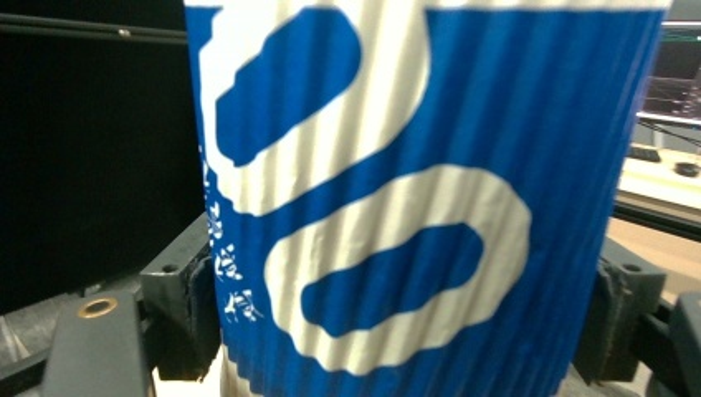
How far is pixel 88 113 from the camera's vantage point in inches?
43.29

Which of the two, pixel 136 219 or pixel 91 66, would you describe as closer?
pixel 91 66

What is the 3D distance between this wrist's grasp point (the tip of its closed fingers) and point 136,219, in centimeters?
149.6

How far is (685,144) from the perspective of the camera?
1.387m

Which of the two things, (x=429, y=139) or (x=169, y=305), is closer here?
(x=429, y=139)

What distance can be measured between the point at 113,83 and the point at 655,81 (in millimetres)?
1875

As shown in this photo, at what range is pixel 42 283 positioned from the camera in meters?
1.225

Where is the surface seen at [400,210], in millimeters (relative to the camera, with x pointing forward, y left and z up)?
(49, -7, -2)

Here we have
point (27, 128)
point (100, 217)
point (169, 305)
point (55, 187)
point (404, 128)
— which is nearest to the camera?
point (404, 128)

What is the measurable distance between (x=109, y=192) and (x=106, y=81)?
0.385m

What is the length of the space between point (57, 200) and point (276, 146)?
1.445 meters

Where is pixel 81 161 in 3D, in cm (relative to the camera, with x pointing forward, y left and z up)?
(114.9, 86.4, 11.9)

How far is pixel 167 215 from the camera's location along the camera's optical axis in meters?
1.447

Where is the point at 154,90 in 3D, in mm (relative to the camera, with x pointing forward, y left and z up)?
(1199, 655, 362)

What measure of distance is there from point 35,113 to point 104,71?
21.7 centimetres

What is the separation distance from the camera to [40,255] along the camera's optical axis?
1186mm

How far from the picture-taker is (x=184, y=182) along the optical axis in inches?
56.61

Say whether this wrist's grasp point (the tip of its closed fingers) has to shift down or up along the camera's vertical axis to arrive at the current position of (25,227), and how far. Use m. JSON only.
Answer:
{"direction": "down", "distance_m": 0.086}

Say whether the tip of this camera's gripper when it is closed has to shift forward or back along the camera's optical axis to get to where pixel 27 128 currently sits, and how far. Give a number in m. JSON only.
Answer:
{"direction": "forward", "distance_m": 0.900}

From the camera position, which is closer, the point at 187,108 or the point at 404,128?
the point at 404,128

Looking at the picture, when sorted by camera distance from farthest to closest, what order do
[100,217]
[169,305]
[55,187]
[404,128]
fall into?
[100,217]
[55,187]
[169,305]
[404,128]

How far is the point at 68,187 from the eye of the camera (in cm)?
115.6

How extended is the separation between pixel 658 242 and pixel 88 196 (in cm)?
190.7

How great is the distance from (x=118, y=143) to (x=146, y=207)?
27.9 cm

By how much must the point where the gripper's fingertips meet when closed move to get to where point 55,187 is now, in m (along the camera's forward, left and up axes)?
(1.017, 0.942, 0.039)

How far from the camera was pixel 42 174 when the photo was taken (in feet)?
3.579

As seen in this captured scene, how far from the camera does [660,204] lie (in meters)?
1.090
